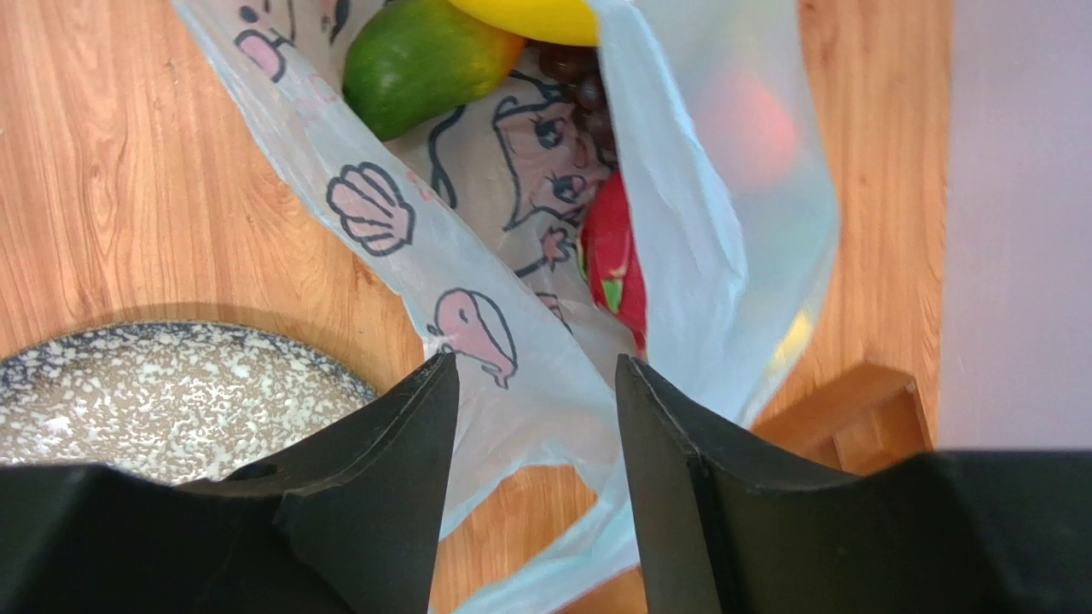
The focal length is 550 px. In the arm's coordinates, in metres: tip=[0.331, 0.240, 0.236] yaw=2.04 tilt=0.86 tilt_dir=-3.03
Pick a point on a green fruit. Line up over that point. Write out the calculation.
Green fruit: pixel (430, 58)
Where the gripper would land: (415, 305)
Gap right in the image ~ 0.002 m
Gap up in the image ~ 0.131 m
Image right, in the arm's axes = (cos(yaw), sin(yaw)) = (cos(2.04), sin(2.04)) = (-0.452, 0.892)
Image up, in the arm's axes = (-sin(yaw), cos(yaw)) = (-0.892, -0.452)
Move = gap right * image right + gap up * image up = 0.002 * (-0.452, 0.892) + 0.131 * (-0.892, -0.452) = (-0.118, -0.057) m
Target = tip + move = (0.331, 0.240) + (-0.118, -0.057) = (0.213, 0.183) m
Length of the move = sqrt((-0.118)**2 + (-0.057)**2) = 0.131 m
Already lined up (within 0.02 m)? 0.131 >= 0.02, so no
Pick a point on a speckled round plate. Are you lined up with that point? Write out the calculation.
Speckled round plate: pixel (172, 399)
Where the gripper would land: (415, 305)
Gap right in the image ~ -0.136 m
Gap up in the image ~ -0.047 m
Image right, in the arm's axes = (cos(yaw), sin(yaw)) = (cos(2.04), sin(2.04)) = (-0.452, 0.892)
Image up, in the arm's axes = (-sin(yaw), cos(yaw)) = (-0.892, -0.452)
Move = gap right * image right + gap up * image up = -0.136 * (-0.452, 0.892) + (-0.047) * (-0.892, -0.452) = (0.103, -0.100) m
Target = tip + move = (0.331, 0.240) + (0.103, -0.100) = (0.434, 0.140) m
Length of the move = sqrt(0.103**2 + (-0.100)**2) = 0.144 m
Lined up (within 0.02 m)? 0.144 >= 0.02, so no
